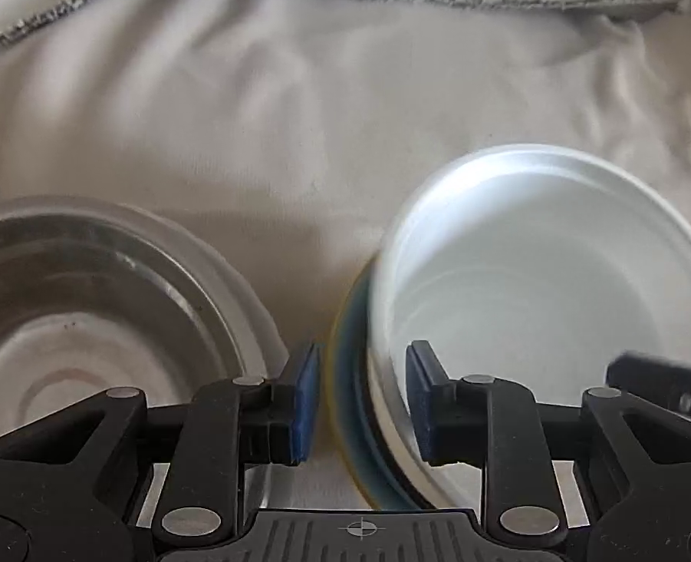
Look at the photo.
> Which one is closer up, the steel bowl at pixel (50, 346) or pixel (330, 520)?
pixel (330, 520)
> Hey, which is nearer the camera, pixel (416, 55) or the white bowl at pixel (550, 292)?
white bowl at pixel (550, 292)
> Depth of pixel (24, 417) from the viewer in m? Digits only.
0.221
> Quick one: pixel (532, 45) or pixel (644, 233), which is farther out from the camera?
pixel (532, 45)
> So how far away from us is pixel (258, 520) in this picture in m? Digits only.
0.066
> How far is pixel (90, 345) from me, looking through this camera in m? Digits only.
0.241
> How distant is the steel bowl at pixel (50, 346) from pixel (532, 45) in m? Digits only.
0.389
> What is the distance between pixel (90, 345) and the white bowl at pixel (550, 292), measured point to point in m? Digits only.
0.196
